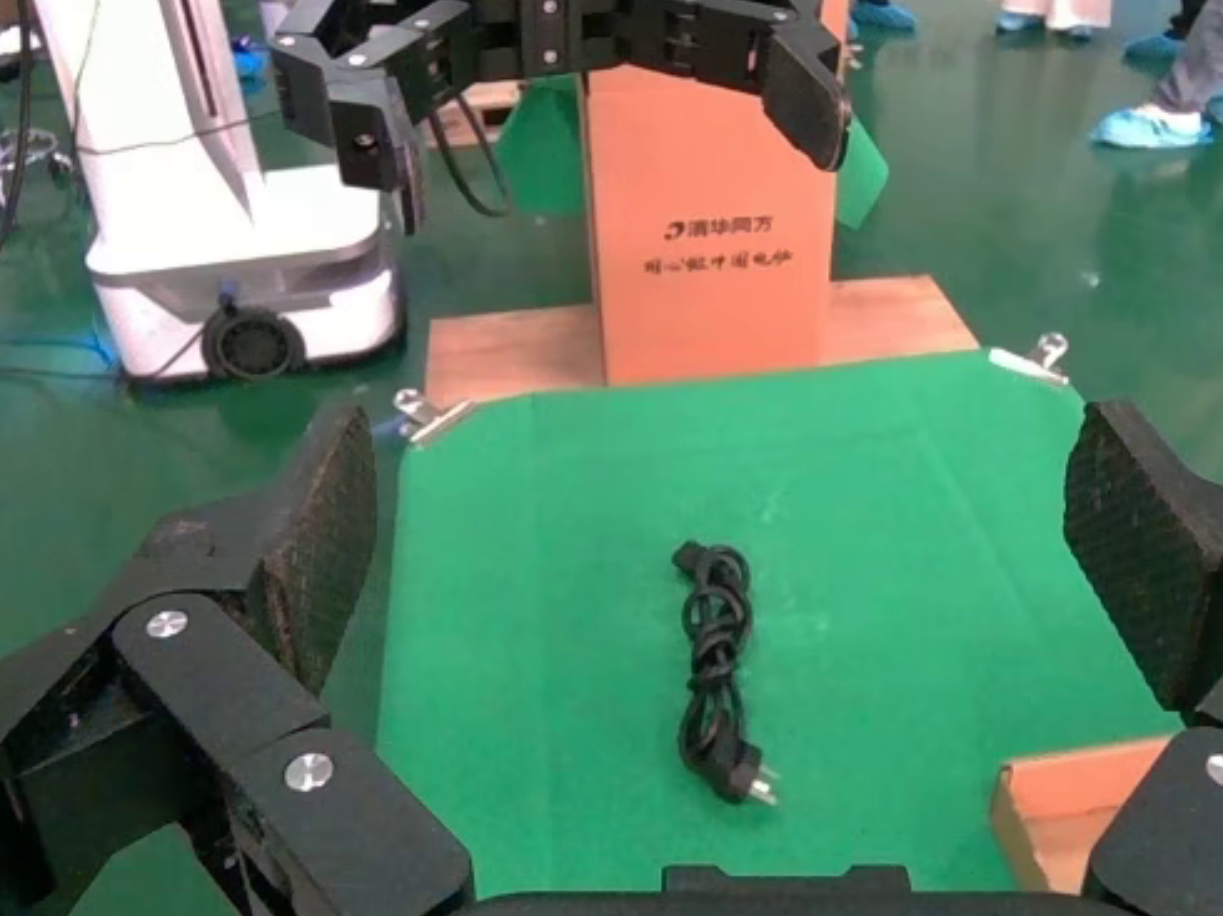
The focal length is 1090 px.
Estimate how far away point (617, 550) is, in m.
0.852
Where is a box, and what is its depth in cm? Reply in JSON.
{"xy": [707, 198], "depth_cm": 197.4}
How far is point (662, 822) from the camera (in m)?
0.638
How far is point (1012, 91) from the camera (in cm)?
352.8
